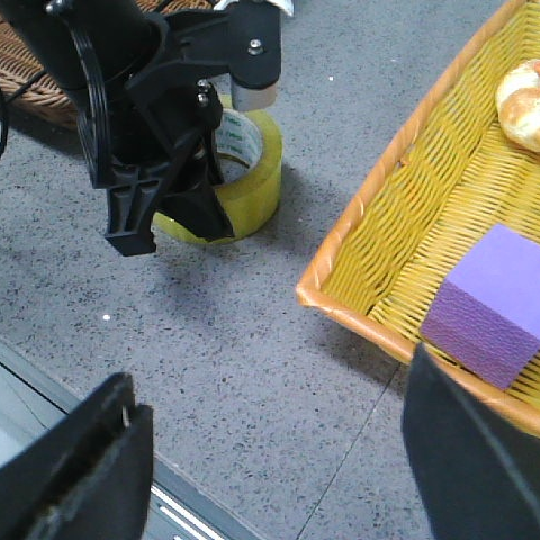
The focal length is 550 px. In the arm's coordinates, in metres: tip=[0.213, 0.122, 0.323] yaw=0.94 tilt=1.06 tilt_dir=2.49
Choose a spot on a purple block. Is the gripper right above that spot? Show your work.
Purple block: pixel (503, 300)
Where the gripper would land: below the image
Error right in the image: about 0.128 m
Error up in the image: about 0.123 m
Image right, in the arm's axes = (cos(yaw), sin(yaw)) = (cos(0.94), sin(0.94)) = (0.590, 0.808)
Image up, in the arm's axes = (-sin(yaw), cos(yaw)) = (-0.808, 0.590)
Move = error right * image right + error up * image up = 0.128 * (0.590, 0.808) + 0.123 * (-0.808, 0.590) = (-0.024, 0.176) m
Target = tip + move = (0.213, 0.122) + (-0.024, 0.176) = (0.189, 0.298) m
Length of the move = sqrt((-0.024)^2 + 0.176^2) = 0.178 m
Lined up (within 0.02 m)? 0.178 >= 0.02, so no
